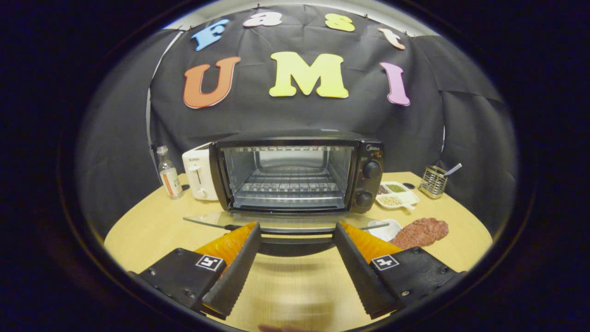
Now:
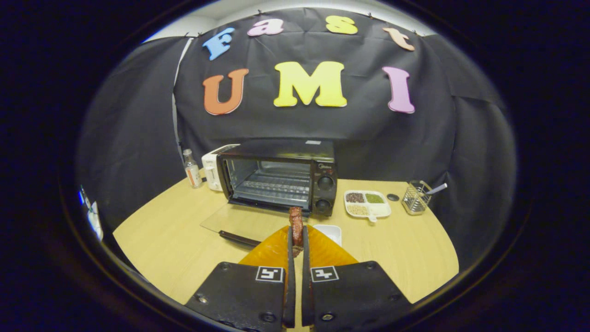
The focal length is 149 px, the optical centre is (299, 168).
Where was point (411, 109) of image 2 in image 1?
[407, 102]
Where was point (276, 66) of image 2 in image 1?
[273, 55]
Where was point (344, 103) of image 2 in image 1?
[345, 94]
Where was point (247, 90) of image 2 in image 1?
[238, 79]
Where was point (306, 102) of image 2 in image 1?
[306, 92]
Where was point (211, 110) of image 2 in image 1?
[192, 104]
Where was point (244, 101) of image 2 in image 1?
[234, 91]
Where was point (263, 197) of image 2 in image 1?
[279, 201]
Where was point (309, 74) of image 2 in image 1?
[309, 64]
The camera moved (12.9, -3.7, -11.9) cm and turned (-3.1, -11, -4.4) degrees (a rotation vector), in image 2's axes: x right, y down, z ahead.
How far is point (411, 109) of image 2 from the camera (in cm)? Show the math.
In image 1: (407, 102)
Lens distortion: too large to triangulate
Estimated depth ≈ 53.1 cm
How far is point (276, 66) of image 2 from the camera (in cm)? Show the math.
In image 1: (273, 55)
Lens distortion: too large to triangulate
Estimated depth ≈ 57.2 cm
